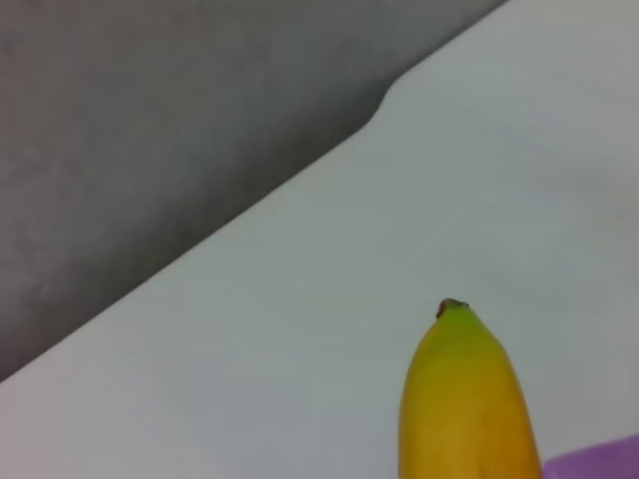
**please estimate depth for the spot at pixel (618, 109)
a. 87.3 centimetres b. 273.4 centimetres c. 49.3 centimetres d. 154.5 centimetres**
c

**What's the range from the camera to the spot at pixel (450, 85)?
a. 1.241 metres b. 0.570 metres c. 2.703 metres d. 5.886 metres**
b

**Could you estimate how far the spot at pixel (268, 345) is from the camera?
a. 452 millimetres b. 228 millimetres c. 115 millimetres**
a

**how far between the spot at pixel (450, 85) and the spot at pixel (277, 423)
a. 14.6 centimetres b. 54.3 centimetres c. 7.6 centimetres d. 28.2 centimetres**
d

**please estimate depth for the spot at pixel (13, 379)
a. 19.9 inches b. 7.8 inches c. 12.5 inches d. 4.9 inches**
a

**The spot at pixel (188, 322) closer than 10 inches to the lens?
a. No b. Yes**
a

